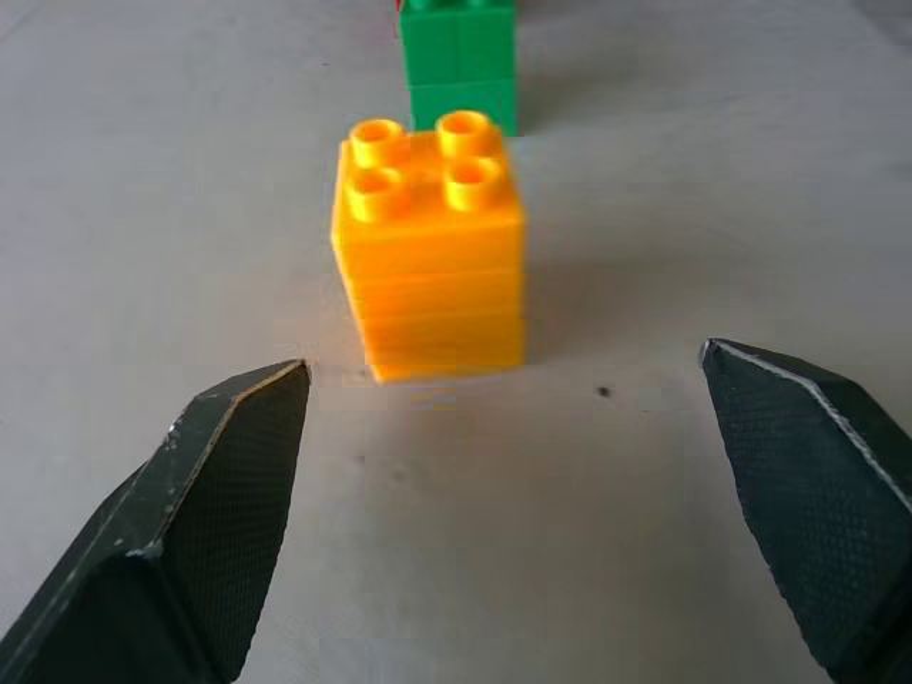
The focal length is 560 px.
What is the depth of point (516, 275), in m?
0.102
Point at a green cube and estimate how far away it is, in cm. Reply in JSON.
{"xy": [466, 64], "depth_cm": 16.0}
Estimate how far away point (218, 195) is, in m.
0.168
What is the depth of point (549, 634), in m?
0.086
